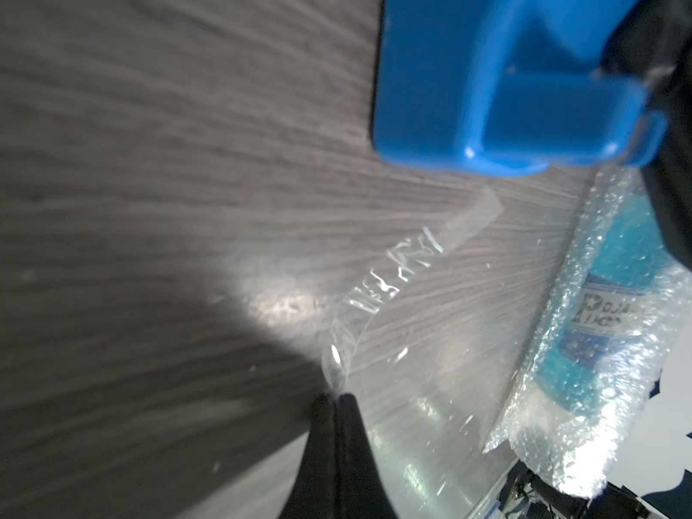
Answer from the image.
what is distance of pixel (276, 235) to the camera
Pixel (276, 235) has a depth from the camera of 0.062 m.
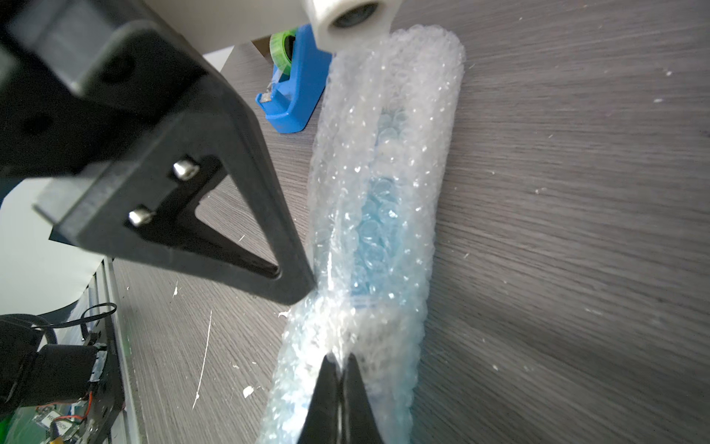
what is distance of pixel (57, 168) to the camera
Pixel (57, 168) has a depth from the camera of 0.063 m.
